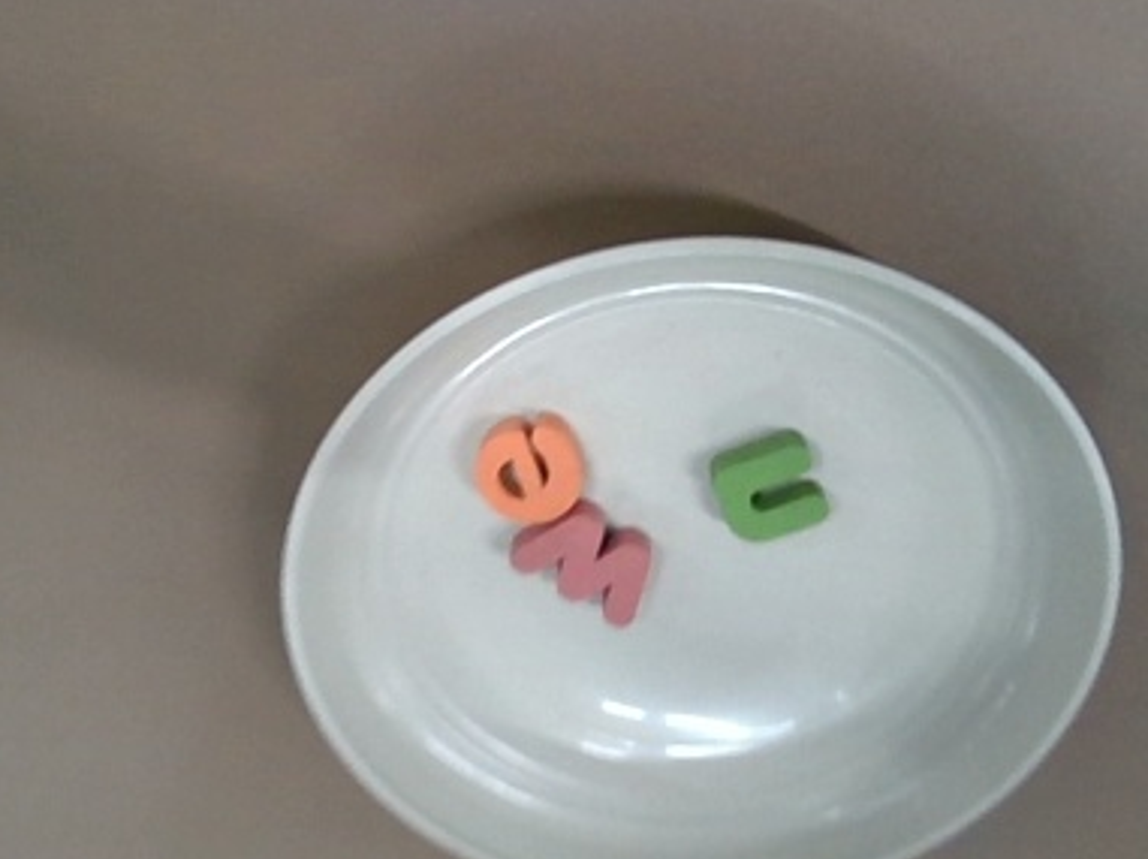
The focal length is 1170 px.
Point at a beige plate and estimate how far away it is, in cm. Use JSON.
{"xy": [836, 703], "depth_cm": 31.8}
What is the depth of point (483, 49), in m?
0.233
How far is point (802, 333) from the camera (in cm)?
25.7
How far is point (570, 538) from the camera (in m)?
0.284
